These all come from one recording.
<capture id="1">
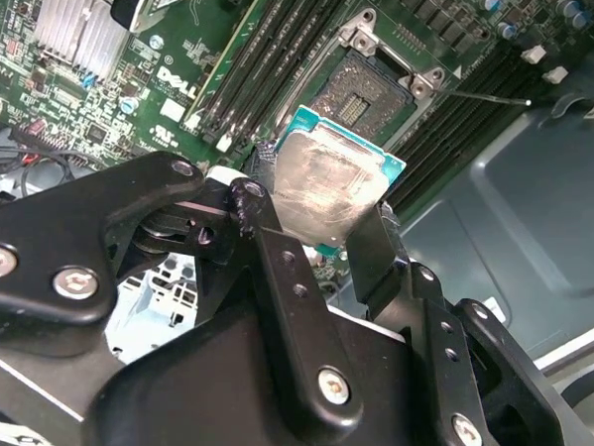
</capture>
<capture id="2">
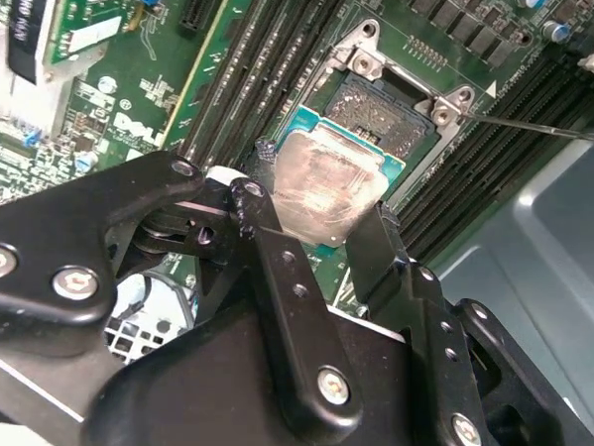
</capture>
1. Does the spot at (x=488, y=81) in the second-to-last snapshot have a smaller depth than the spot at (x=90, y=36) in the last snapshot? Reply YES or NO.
NO
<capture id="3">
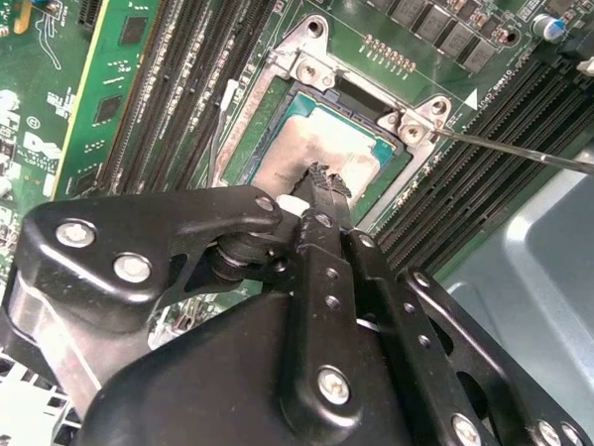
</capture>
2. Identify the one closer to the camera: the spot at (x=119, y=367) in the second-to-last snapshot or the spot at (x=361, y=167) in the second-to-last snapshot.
spot at (x=119, y=367) in the second-to-last snapshot
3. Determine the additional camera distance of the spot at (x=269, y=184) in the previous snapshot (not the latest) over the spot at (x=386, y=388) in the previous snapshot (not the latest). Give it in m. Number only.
0.055
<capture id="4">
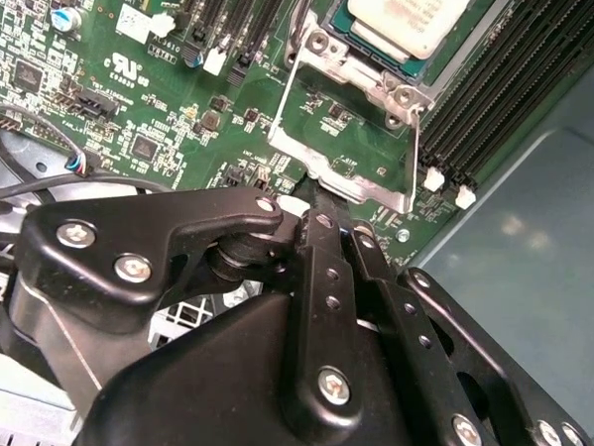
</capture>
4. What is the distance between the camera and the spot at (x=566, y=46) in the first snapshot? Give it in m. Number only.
0.228
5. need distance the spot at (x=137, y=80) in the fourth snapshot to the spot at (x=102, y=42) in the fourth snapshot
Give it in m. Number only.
0.020
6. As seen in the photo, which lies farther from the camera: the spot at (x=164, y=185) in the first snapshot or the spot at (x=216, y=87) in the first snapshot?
spot at (x=216, y=87) in the first snapshot
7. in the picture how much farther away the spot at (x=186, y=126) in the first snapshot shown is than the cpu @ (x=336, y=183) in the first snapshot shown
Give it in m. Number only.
0.118
